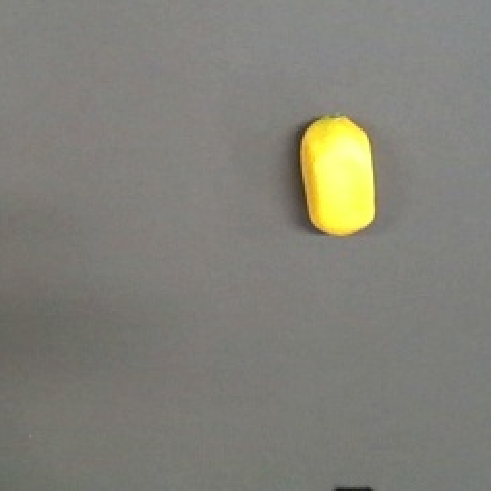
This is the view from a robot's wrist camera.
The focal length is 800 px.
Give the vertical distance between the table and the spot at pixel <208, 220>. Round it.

0 centimeters.

